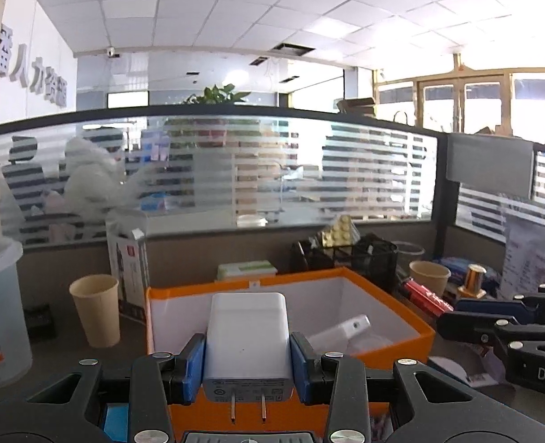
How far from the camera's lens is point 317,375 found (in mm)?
95

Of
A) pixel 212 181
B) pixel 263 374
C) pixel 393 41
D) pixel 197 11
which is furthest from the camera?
pixel 393 41

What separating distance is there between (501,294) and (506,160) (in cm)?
34.2

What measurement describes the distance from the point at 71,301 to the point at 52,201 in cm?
17.7

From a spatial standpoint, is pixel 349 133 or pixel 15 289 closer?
pixel 15 289

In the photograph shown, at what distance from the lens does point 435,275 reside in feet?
1.81

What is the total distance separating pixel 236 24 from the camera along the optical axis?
11.942 ft

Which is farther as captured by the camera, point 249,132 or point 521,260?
point 249,132

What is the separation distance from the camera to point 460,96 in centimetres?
385.8

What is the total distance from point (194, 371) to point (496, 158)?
2.412 feet

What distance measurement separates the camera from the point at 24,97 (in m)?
2.15

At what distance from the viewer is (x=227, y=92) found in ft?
4.92

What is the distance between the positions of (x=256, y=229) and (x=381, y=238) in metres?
0.25

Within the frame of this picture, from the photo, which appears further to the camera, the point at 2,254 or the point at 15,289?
the point at 15,289

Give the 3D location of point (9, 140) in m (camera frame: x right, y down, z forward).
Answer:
(-0.429, -0.151, 0.418)

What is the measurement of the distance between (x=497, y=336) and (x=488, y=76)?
467.8 centimetres

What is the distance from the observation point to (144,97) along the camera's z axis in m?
4.58

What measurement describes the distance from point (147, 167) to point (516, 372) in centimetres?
54.0

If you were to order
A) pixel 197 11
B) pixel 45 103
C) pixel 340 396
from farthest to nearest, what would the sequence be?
1. pixel 197 11
2. pixel 45 103
3. pixel 340 396

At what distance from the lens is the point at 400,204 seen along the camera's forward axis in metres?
0.72

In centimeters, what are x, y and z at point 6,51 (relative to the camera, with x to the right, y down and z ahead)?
(-182.7, -129.3, 157.5)

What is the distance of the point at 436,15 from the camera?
2.74 m

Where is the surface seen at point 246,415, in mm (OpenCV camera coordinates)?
(-20, 162, 247)
